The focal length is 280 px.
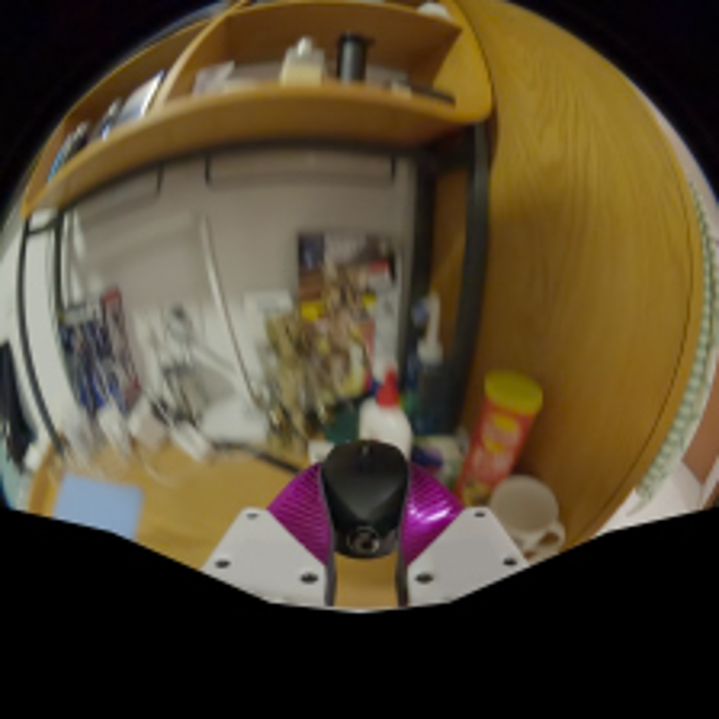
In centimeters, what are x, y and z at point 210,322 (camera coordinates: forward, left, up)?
(51.5, 30.7, 7.4)

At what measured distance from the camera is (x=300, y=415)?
46.3 cm

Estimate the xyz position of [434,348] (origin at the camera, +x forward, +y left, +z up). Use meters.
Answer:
(0.452, -0.123, 0.017)

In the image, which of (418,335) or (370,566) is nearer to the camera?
(370,566)

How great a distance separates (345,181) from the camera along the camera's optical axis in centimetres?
47.1

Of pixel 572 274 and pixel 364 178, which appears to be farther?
pixel 364 178

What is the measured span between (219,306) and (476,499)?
19.31 inches

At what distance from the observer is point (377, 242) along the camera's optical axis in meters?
0.470

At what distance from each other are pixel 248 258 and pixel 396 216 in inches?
12.25

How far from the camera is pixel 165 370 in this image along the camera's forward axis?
453 mm

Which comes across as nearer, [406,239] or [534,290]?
[534,290]

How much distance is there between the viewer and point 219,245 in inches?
18.22

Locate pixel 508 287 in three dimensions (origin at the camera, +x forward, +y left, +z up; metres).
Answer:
(0.341, -0.205, 0.099)

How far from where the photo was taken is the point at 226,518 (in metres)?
0.322

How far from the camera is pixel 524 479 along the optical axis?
0.952ft

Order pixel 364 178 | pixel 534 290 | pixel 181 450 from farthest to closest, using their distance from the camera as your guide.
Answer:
1. pixel 364 178
2. pixel 181 450
3. pixel 534 290

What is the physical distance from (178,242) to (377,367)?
1.596 feet

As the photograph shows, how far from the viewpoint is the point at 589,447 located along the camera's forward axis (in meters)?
0.220

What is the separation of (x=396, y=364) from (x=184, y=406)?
0.444 m

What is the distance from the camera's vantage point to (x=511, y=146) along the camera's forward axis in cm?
25.5

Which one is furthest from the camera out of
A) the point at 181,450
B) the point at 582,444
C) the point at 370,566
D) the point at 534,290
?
the point at 181,450

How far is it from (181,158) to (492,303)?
535 mm

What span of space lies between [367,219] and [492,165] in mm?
279
